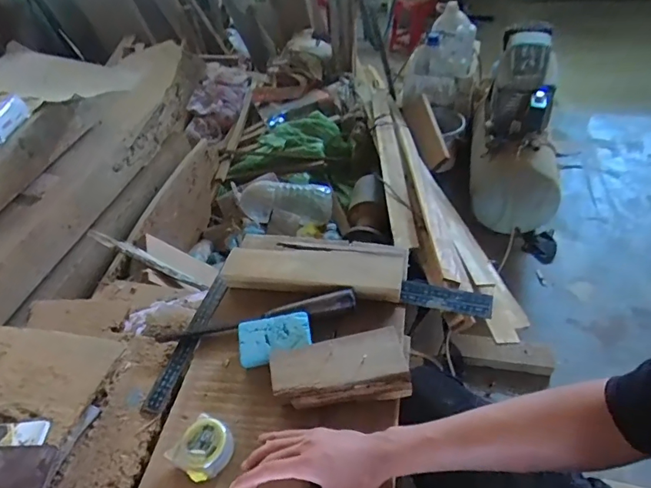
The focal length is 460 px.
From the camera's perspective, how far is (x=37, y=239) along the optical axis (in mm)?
982

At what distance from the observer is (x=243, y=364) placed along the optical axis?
2.113 feet

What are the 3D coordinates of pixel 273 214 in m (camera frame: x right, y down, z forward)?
(-0.176, -0.099, 1.559)

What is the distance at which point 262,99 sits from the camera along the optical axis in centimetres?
200.9

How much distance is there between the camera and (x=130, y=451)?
0.598 meters

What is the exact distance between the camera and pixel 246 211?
1627 millimetres

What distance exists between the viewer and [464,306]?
0.699 meters

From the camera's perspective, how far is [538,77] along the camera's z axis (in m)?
1.543

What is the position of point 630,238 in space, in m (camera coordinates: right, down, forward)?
(1.110, -0.020, 1.666)

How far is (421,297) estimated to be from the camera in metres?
0.718

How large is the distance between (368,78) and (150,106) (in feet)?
4.538

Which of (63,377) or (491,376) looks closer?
(63,377)

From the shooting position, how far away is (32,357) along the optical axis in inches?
24.71

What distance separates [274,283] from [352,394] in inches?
9.09

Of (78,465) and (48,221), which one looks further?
(48,221)

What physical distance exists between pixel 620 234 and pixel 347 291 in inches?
56.60

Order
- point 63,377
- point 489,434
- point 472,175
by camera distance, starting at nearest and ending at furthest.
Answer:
1. point 489,434
2. point 63,377
3. point 472,175

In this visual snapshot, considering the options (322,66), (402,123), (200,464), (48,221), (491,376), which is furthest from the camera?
(322,66)

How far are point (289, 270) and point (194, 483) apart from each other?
324 mm

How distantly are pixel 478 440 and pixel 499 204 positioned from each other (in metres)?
1.259

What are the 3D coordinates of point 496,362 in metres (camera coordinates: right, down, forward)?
(0.487, 0.338, 1.302)

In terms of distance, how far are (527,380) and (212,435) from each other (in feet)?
3.383

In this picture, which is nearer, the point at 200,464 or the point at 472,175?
the point at 200,464
